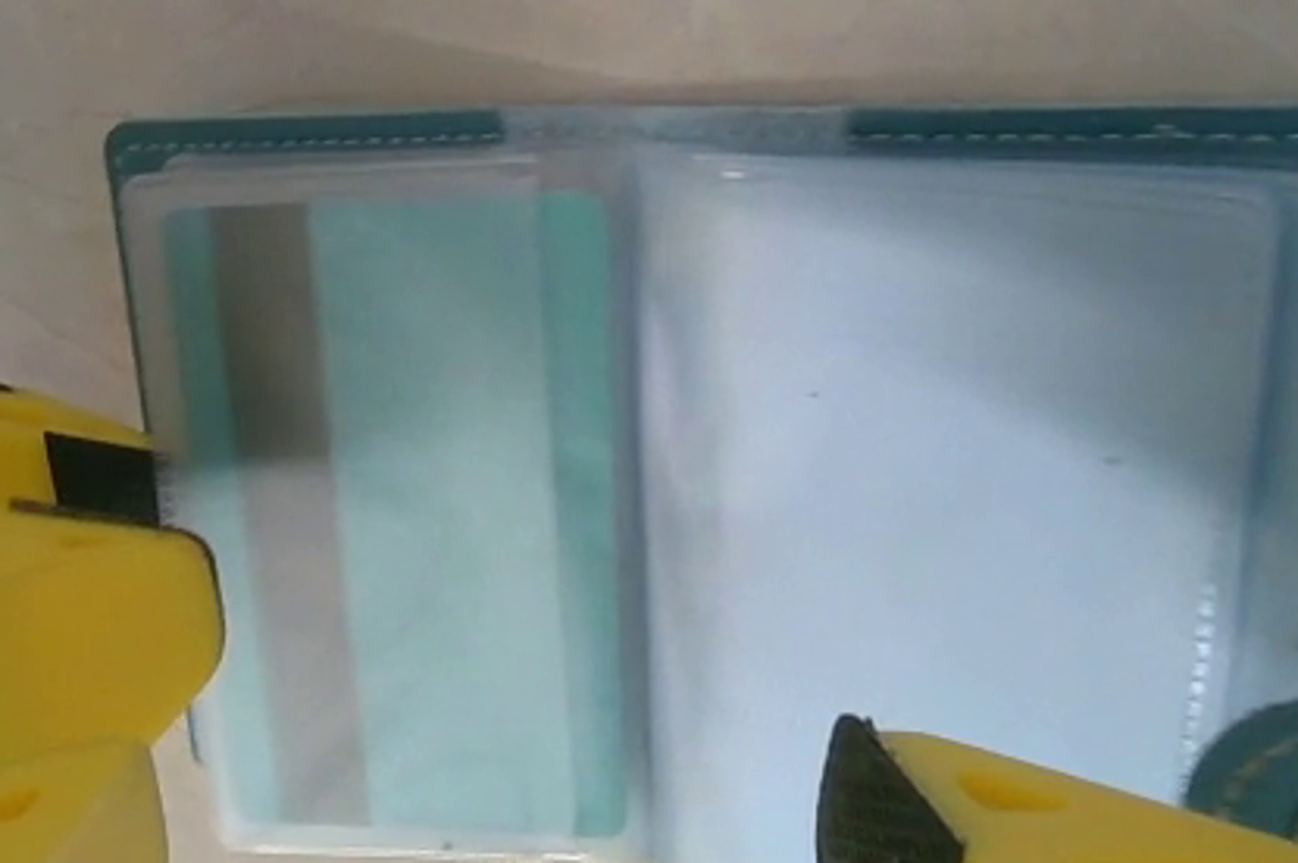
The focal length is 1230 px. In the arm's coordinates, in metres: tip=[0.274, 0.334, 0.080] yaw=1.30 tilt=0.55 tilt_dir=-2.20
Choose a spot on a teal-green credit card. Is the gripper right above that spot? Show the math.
Teal-green credit card: at (445, 520)
Where the gripper would land: (742, 525)
Offset right in the image ≈ -0.035 m
Offset up in the image ≈ -0.004 m
Image right, in the arm's axes = (cos(yaw), sin(yaw)) = (cos(1.30), sin(1.30)) = (0.267, 0.964)
Image up, in the arm's axes = (-sin(yaw), cos(yaw)) = (-0.964, 0.267)
Move = offset right * image right + offset up * image up = -0.035 * (0.267, 0.964) + (-0.004) * (-0.964, 0.267) = (-0.005, -0.035) m
Target = tip + move = (0.274, 0.334) + (-0.005, -0.035) = (0.269, 0.299) m
Distance to move = sqrt((-0.005)^2 + (-0.035)^2) = 0.035 m
Lined up (within 0.02 m)? 0.035 >= 0.02, so no
